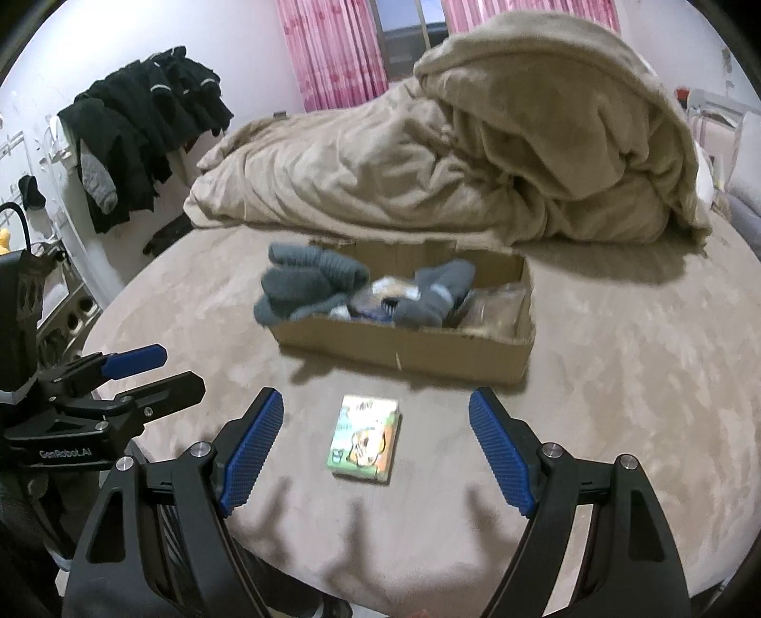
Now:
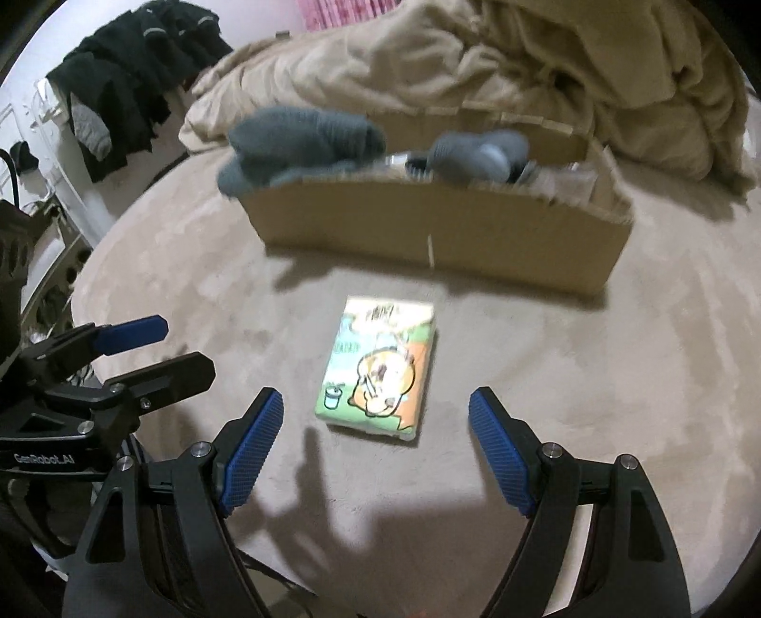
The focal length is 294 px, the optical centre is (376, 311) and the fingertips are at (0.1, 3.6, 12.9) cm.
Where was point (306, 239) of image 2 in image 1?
[310, 346]
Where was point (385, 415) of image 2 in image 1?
[368, 466]
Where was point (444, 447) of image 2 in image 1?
[406, 486]
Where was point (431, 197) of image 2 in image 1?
[395, 334]
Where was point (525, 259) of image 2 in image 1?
[460, 366]
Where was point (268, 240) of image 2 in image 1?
[281, 341]
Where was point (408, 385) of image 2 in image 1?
[381, 449]
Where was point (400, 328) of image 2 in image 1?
[377, 416]
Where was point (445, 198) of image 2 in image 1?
[404, 335]
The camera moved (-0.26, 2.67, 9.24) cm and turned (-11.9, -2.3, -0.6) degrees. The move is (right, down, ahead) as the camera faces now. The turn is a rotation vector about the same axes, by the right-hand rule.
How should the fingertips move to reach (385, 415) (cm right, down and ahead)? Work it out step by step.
In image 1: (368, 466)
Lens distortion: too large to triangulate
Estimated depth ~ 11.7 cm
Right of the camera ~ 0.4 cm
Down from the camera ~ 4.3 cm
Offset = (right, down, depth) - fingertips = (0.4, 4.3, 11.7) - (0.1, 3.6, 12.9) = (0.3, 0.7, -1.2) cm
Would the fingertips close on that exact spot? yes
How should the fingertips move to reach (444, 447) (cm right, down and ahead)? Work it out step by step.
In image 1: (406, 486)
Lens distortion: too large to triangulate
Estimated depth ~ 12.4 cm
Right of the camera ~ 3.2 cm
Down from the camera ~ 6.3 cm
Offset = (right, down, depth) - fingertips = (3.2, 6.3, 12.4) - (0.1, 3.6, 12.9) = (3.1, 2.7, -0.5) cm
Would the fingertips close on that exact spot? no
